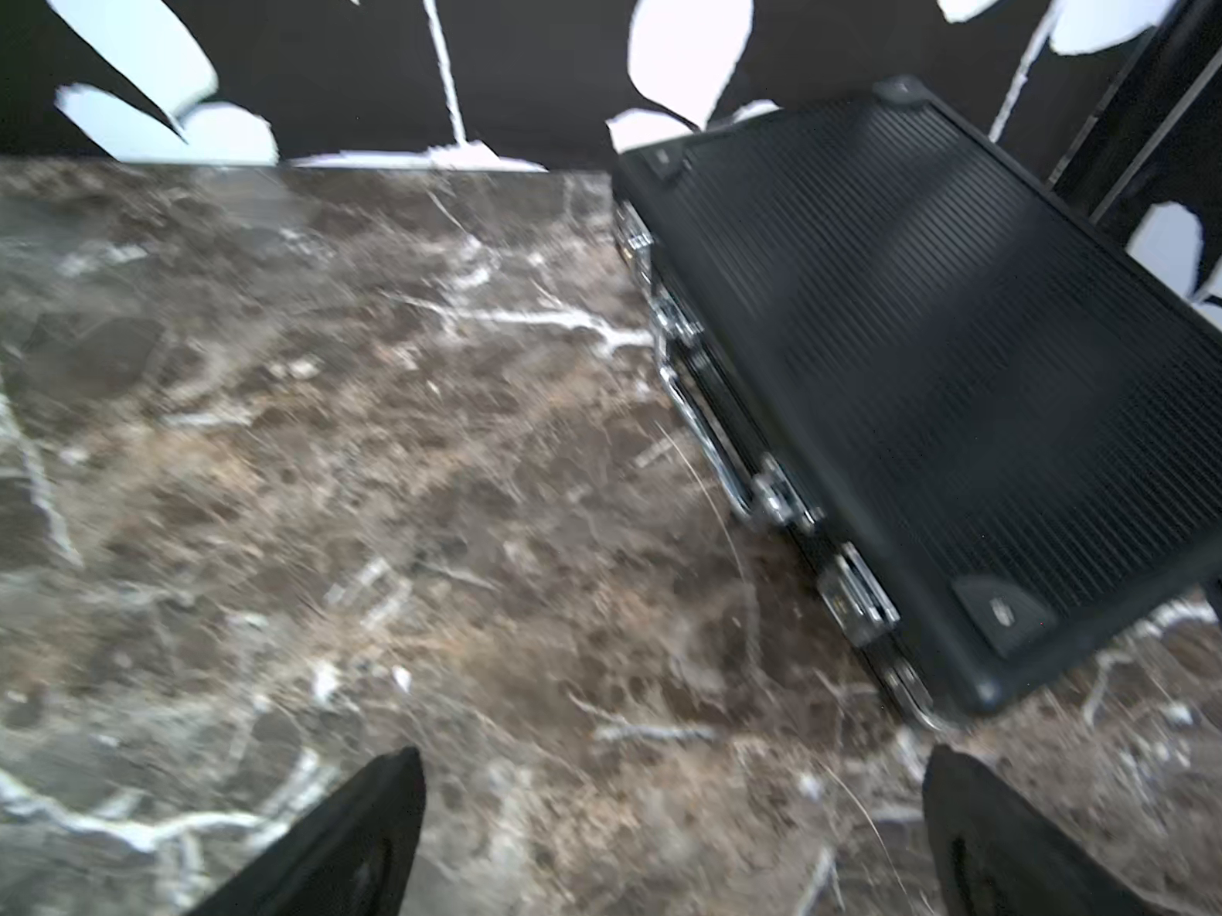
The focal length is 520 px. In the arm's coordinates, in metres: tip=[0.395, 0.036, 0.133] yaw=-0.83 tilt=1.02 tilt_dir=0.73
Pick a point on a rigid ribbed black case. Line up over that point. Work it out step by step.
Rigid ribbed black case: at (978, 384)
Spot straight below the gripper: (665, 795)
Error right in the image ~ 0.126 m
Error up in the image ~ 0.133 m
Image right, in the arm's axes = (cos(yaw), sin(yaw)) = (cos(-0.83), sin(-0.83)) = (0.675, -0.738)
Image up, in the arm's axes = (-sin(yaw), cos(yaw)) = (0.738, 0.675)
Move = error right * image right + error up * image up = 0.126 * (0.675, -0.738) + 0.133 * (0.738, 0.675) = (0.183, -0.003) m
Target = tip + move = (0.395, 0.036) + (0.183, -0.003) = (0.578, 0.033) m
Distance to move = sqrt(0.183**2 + (-0.003)**2) = 0.183 m
Lined up before moving (within 0.02 m)? 0.183 >= 0.02, so no
